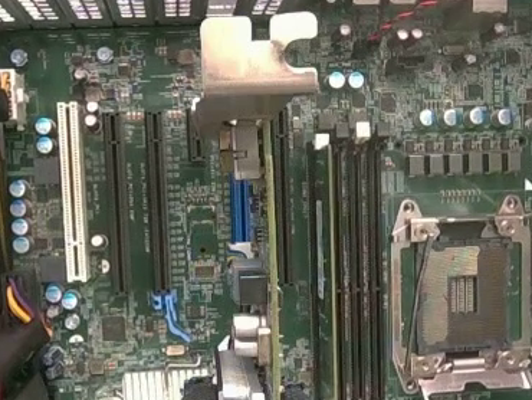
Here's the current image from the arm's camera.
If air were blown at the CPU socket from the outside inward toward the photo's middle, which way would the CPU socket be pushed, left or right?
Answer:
left
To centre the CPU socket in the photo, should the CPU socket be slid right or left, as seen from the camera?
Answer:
left
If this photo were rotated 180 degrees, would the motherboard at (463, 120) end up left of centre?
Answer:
yes
